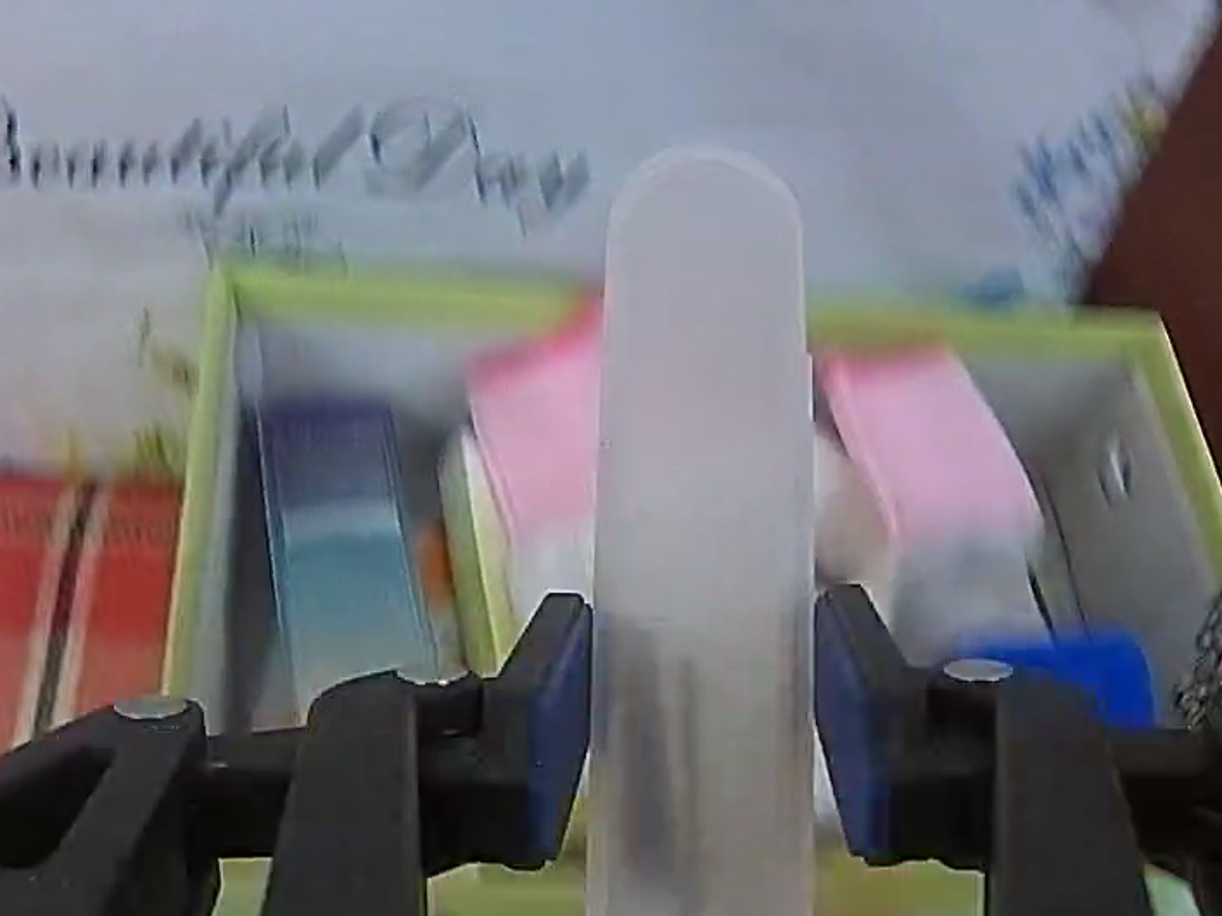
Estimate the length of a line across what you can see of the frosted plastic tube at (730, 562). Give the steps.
Physical span ≈ 2.5 cm
Edges: (589, 561), (812, 564)
Span in the image = √((812 - 589)² + (564 - 561)²) = 223 px
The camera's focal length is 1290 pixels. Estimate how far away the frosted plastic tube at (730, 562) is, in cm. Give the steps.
Depth = focal length · physical span / span in the image = 1290 · 2.5 / 223 = 14.5 cm
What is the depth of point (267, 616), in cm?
32.5
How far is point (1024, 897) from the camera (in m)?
0.068
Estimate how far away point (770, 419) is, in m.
0.151
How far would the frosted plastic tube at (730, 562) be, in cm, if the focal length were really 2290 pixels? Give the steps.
Depth = focal length · physical span / span in the image = 2290 · 2.5 / 223 = 25.7 cm
